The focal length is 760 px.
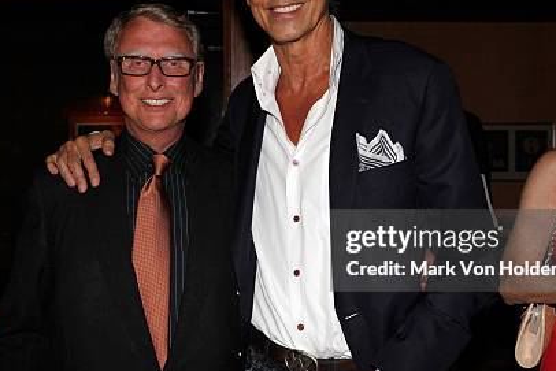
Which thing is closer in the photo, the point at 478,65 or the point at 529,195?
the point at 529,195

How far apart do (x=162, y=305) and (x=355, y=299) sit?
48 cm

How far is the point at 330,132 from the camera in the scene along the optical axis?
6.06 feet

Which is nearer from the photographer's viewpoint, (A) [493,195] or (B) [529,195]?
(B) [529,195]

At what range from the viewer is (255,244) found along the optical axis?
1940 millimetres

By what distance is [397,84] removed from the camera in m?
1.79

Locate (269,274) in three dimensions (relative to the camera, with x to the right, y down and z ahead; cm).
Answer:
(-2, 22, 190)

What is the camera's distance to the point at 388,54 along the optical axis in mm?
1848

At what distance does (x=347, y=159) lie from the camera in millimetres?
1779

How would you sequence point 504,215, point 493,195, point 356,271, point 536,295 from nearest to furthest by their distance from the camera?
1. point 356,271
2. point 536,295
3. point 504,215
4. point 493,195

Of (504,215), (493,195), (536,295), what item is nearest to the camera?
(536,295)

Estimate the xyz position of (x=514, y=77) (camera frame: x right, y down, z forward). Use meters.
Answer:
(2.22, -1.02, 7.16)

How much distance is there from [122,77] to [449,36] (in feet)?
18.6

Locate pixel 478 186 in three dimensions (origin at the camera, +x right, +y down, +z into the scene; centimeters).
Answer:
(46, 0, 175)

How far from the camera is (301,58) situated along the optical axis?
1.97 metres

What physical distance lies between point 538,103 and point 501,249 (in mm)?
5376

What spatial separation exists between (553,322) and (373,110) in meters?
0.90

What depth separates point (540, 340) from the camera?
2.17m

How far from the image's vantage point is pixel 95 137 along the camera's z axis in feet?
6.66

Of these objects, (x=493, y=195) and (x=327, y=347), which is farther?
(x=493, y=195)

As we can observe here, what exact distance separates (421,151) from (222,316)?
0.64 metres

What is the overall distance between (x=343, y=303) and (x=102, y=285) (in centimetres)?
58

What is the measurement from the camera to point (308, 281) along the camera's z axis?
1839 millimetres
